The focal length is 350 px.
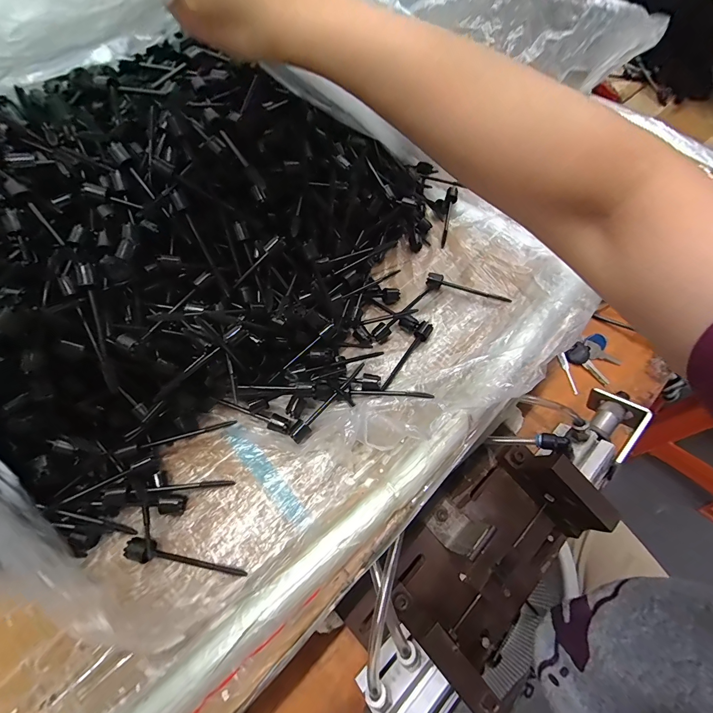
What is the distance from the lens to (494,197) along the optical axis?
222 millimetres

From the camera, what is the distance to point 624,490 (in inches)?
43.09

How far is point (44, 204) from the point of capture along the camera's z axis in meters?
0.27

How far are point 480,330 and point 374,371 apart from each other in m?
0.11

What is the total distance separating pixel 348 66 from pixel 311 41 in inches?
1.02

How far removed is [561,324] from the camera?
0.31 meters

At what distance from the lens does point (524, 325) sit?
0.33m

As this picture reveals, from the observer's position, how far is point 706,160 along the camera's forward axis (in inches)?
19.91

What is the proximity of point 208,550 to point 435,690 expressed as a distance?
0.19 meters

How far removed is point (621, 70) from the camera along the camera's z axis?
1.997ft

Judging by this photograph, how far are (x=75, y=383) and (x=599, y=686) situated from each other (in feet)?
1.24

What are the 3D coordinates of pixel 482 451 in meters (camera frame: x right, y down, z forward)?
(0.135, 0.102, 0.373)

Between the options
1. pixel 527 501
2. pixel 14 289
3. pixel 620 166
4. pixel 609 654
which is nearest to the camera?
pixel 620 166

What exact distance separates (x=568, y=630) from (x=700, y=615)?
2.92 inches

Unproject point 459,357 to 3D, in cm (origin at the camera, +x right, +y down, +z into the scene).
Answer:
(9.7, 0.1, 33.0)

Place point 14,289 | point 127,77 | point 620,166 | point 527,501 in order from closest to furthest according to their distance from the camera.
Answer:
point 620,166 < point 14,289 < point 127,77 < point 527,501

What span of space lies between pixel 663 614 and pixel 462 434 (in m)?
0.15

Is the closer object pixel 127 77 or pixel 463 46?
pixel 463 46

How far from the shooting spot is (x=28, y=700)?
213 millimetres

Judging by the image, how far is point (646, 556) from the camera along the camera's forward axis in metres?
0.49

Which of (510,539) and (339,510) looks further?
(510,539)

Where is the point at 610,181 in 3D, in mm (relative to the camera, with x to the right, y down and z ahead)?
(128, -88, 176)

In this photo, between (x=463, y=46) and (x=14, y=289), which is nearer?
(x=463, y=46)
